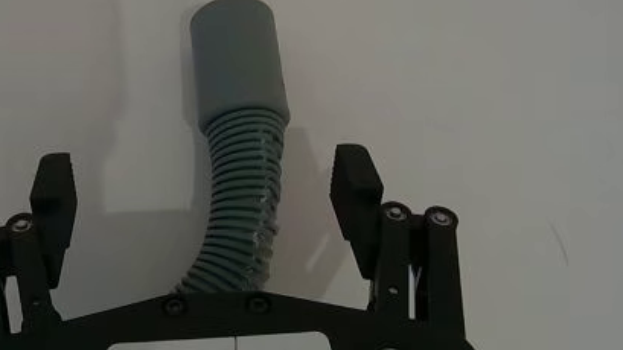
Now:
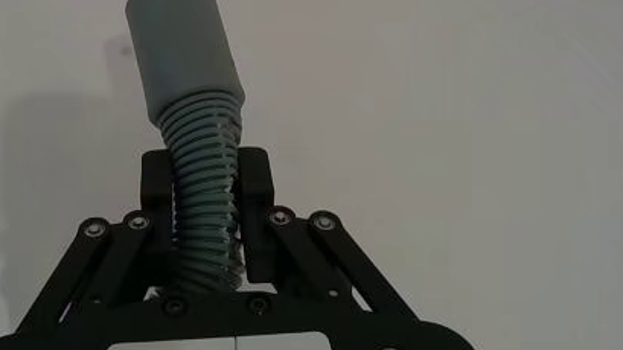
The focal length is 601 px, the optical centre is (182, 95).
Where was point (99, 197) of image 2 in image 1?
[61, 122]
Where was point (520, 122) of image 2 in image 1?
out of view
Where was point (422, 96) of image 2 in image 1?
out of view
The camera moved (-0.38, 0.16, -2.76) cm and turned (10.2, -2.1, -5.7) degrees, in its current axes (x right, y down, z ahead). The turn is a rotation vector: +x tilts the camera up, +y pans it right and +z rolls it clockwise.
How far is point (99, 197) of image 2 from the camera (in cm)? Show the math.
Same point in image 1: (61, 122)
Lens distortion: small
Corrected for the turn = (61, 122) rotated by (-10.2, 2.1, 5.7) degrees = (74, 219)
Shift in x = 74 - 99 = -25 px
Pixels from centre = 74 - 182 = -108 px
Depth = (focal length * move right - pixels from centre * move ahead) / shift = (601 * (-0.38) - (-108) * (-2.76)) / (-25) = (-228.38 - 298.08) / (-25) = -526.46 / (-25) = 21.1 cm
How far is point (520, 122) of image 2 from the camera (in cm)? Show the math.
Same point in image 1: out of view, so can't triangulate
Depth by eye ~ 23.6 cm
